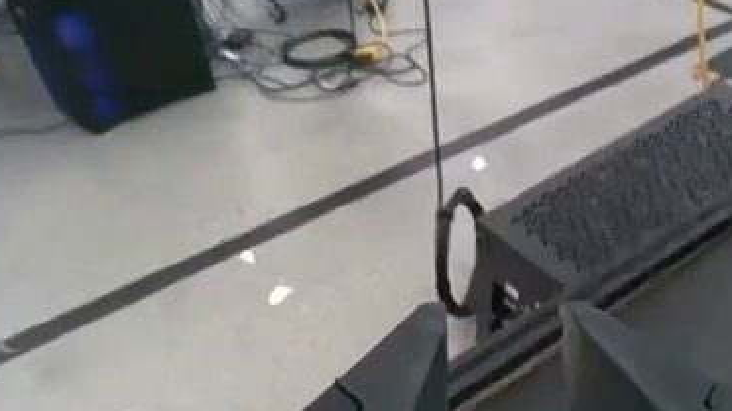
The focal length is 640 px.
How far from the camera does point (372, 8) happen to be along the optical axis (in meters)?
2.702

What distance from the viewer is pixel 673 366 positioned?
0.245 feet

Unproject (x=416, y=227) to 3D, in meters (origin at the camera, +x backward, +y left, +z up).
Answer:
(-1.728, -0.141, -0.059)

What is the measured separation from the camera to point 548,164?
1.875 m

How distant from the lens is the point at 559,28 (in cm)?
252.6

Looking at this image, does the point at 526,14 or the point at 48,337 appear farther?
the point at 526,14

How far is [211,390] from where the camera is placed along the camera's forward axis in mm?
1420

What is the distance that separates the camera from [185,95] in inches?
93.46

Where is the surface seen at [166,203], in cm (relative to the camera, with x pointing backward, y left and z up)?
(-194.5, 57.2, 0.4)

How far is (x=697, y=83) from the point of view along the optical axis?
7.001 ft

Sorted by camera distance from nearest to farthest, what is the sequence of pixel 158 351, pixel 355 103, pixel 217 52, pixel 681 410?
pixel 681 410
pixel 158 351
pixel 355 103
pixel 217 52

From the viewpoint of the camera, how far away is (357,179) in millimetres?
1918

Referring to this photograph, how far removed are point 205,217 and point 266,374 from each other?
60.5cm

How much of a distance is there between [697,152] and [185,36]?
71.45 inches

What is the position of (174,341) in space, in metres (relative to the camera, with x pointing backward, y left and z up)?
(-1.541, 0.439, -0.317)

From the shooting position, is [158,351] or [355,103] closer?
[158,351]

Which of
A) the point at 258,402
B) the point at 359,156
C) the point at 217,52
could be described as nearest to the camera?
the point at 258,402

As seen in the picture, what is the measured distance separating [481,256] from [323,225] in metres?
0.914

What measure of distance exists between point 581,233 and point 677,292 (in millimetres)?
443

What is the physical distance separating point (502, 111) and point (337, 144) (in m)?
0.562

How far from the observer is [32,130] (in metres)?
2.339

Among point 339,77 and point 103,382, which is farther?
point 339,77

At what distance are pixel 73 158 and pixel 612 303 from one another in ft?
6.916
